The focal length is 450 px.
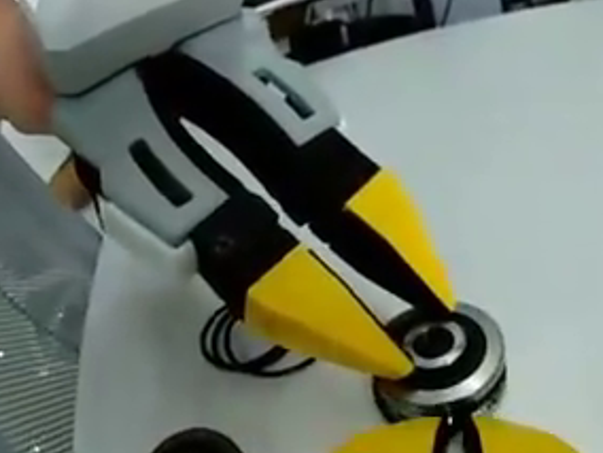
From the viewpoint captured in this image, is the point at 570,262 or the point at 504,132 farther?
the point at 504,132

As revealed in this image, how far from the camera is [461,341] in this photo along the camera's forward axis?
124mm

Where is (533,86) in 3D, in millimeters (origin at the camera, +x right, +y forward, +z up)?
(195, 335, 122)

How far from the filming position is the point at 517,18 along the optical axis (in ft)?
1.981

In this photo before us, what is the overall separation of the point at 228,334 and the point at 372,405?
7.6 centimetres

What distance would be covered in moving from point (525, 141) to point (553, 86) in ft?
0.394

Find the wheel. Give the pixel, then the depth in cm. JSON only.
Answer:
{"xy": [436, 362], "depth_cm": 12.1}

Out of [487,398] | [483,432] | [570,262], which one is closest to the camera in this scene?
[483,432]

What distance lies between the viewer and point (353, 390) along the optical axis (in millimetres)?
148

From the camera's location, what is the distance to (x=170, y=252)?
12.0 centimetres

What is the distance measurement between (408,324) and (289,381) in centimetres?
5.3

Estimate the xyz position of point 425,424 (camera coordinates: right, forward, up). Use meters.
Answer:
(0.028, 0.102, -0.050)

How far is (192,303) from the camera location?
22.2cm

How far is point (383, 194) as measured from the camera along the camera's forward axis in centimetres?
13.6

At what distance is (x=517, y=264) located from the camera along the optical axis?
0.557 feet

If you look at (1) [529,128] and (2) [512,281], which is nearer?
(2) [512,281]

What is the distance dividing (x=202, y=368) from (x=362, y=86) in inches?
14.45

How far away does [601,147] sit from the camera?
0.222 m
